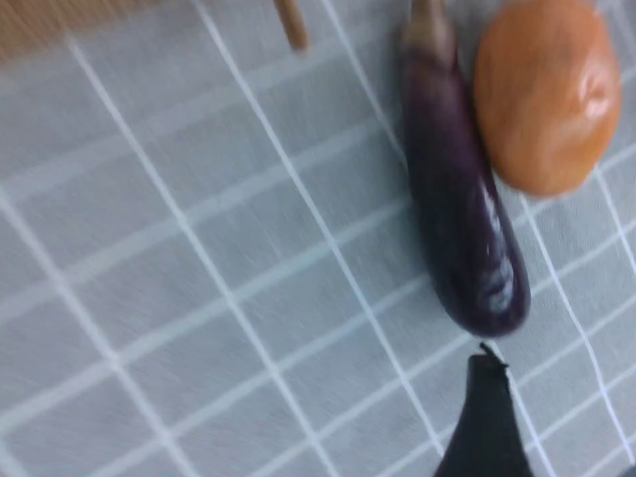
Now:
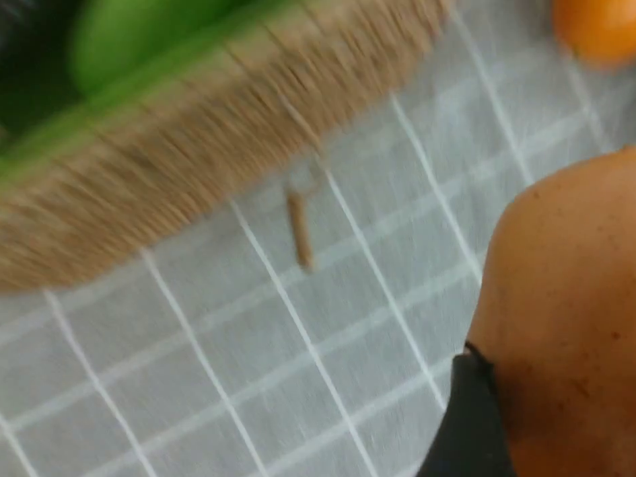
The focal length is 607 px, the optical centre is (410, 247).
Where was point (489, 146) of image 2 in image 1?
out of view
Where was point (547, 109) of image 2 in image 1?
out of view
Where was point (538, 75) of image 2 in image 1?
out of view
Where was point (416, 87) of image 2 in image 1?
out of view
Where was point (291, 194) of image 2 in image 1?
out of view
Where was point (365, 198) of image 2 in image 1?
out of view
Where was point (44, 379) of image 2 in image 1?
out of view
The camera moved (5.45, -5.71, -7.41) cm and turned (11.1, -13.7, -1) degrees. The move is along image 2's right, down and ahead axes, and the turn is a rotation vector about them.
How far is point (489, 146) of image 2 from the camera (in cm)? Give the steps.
In image 1: out of view, so can't triangulate
Depth by eye ≈ 34.9 cm
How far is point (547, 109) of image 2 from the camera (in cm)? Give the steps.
In image 1: out of view, so can't triangulate
Depth by eye ≈ 35.5 cm
